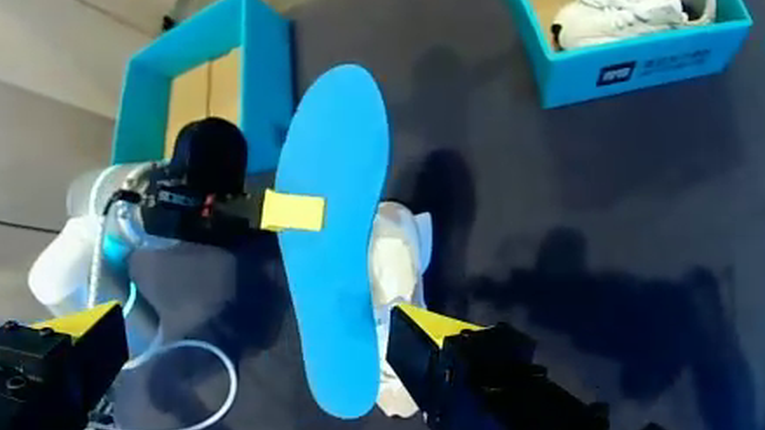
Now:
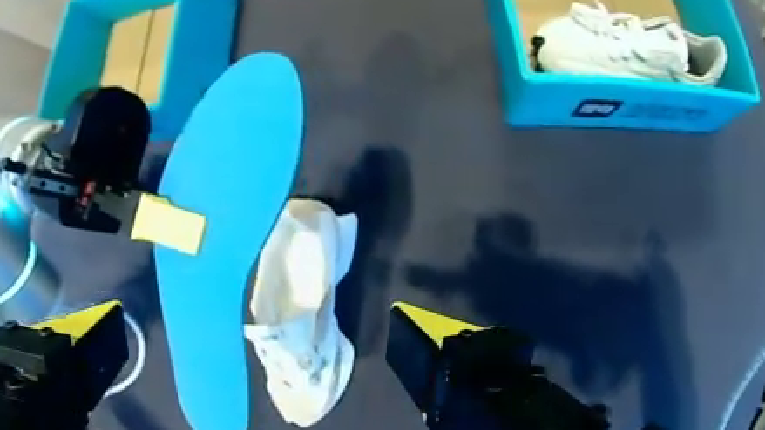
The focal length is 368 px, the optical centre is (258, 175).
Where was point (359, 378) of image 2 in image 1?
hidden
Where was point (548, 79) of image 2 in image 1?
[568, 55]
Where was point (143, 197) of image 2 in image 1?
[267, 191]
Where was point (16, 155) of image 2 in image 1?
[126, 188]
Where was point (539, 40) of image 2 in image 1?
[557, 28]
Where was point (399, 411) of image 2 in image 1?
hidden
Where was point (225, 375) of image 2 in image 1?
[354, 334]
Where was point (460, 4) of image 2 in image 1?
[485, 12]
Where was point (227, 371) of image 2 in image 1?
[355, 330]
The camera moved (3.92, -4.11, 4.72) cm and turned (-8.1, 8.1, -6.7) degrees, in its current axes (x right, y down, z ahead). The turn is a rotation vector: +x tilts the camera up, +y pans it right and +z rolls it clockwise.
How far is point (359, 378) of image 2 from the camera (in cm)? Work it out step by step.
Match in image 1: hidden, so can't triangulate
Estimated depth ~ 40.5 cm
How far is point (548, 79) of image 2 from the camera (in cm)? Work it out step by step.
Match in image 1: (568, 55)
Lens distortion: too large to triangulate
Estimated depth ~ 23.7 cm
